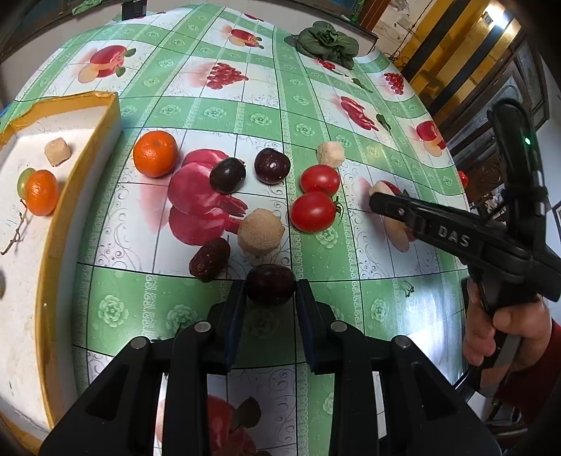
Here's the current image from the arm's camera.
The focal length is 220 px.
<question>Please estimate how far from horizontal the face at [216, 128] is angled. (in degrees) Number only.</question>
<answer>0</answer>
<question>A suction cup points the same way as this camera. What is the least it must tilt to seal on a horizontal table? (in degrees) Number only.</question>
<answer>31</answer>
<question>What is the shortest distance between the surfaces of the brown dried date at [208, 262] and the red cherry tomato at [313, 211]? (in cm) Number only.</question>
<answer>5.0</answer>
